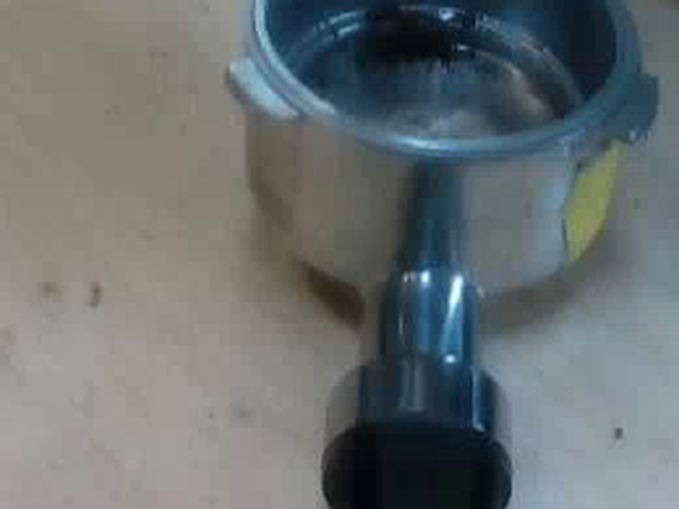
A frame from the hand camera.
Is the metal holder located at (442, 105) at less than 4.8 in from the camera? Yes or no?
No
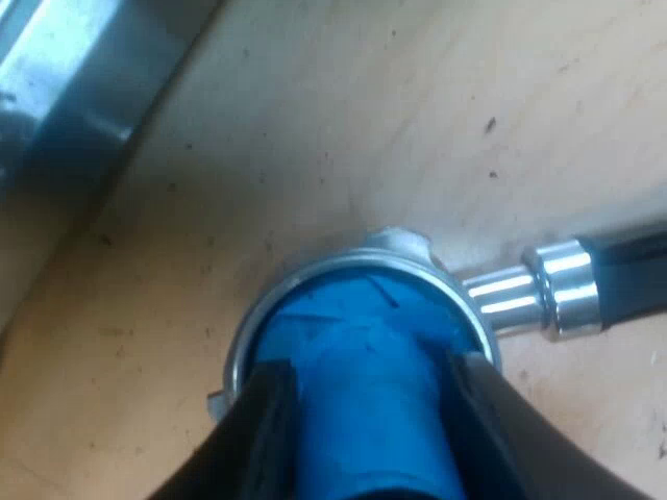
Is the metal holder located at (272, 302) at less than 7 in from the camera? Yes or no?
Yes
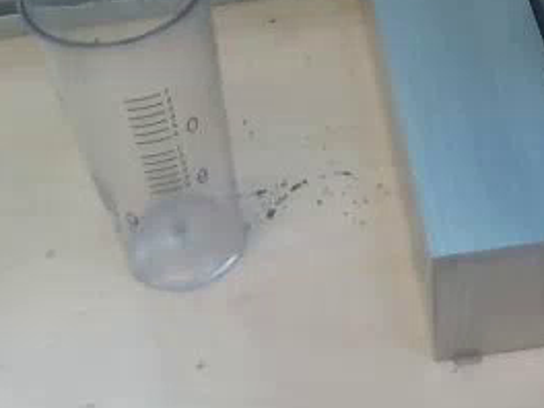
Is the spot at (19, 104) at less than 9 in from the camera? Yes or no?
No
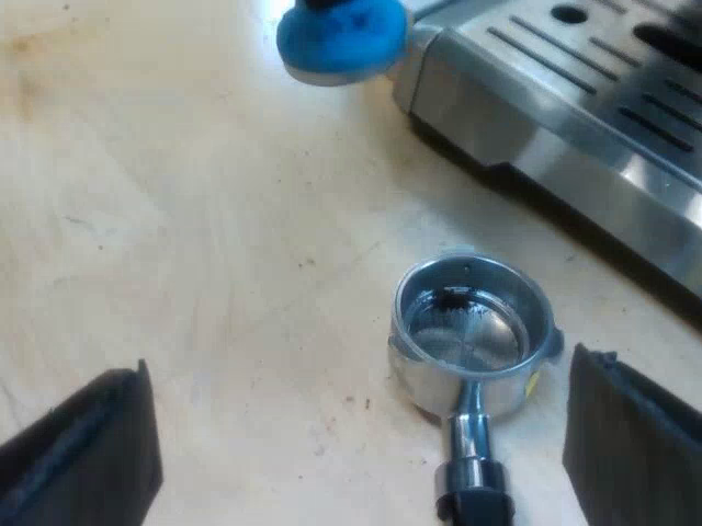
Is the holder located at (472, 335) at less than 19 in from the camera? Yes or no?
Yes
